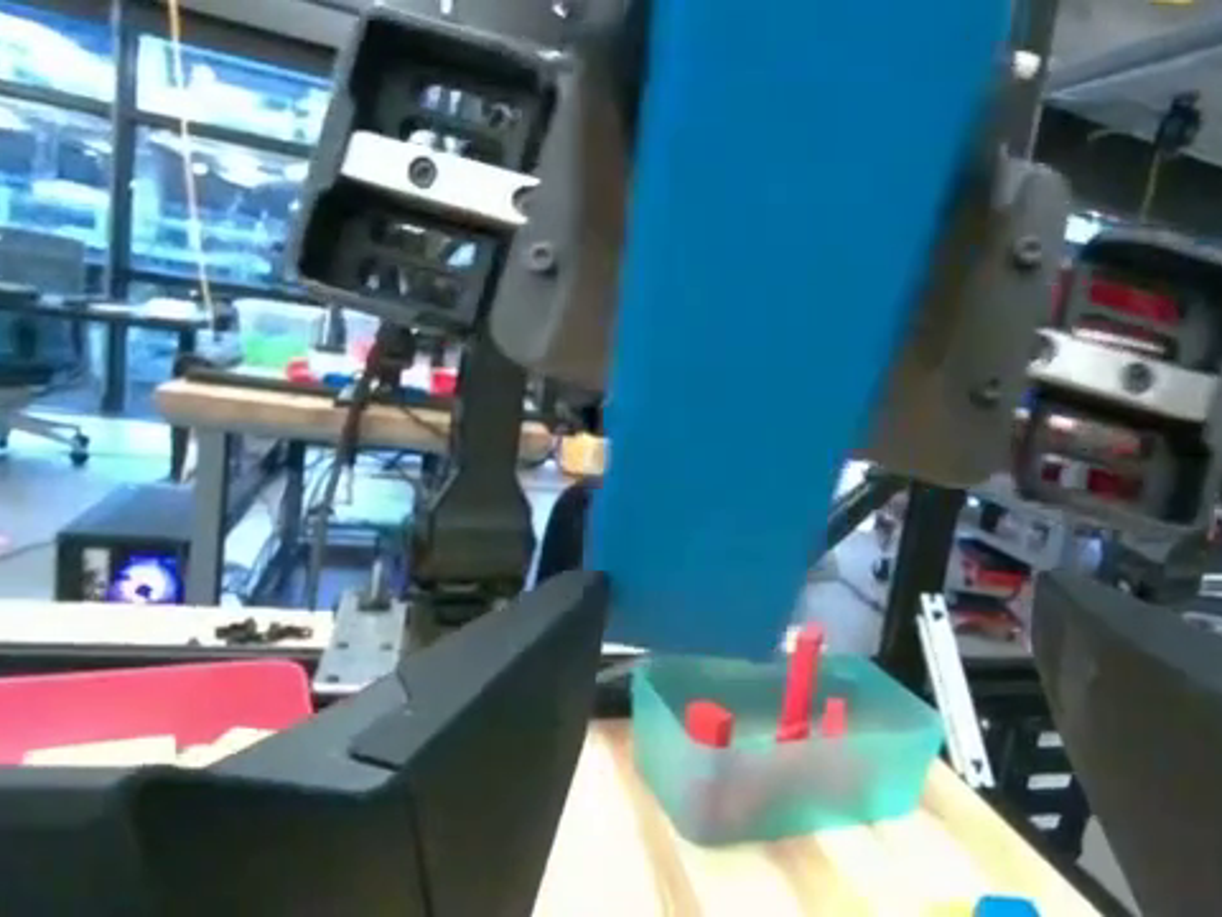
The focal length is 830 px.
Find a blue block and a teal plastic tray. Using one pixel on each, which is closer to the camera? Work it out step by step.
Blue block: at (813, 105), depth ≈ 8.4 cm
Teal plastic tray: at (757, 790), depth ≈ 47.8 cm
Depths: 8.4 < 47.8
Closer to the camera: blue block
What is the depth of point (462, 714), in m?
0.066
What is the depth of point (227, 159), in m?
3.864
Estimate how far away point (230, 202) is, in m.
3.869
